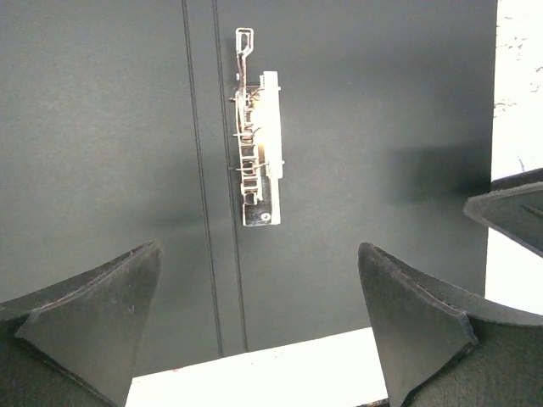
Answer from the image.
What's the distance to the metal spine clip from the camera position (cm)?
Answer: That's 22.4 cm.
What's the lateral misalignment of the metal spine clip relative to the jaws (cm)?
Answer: Roughly 0.5 cm left.
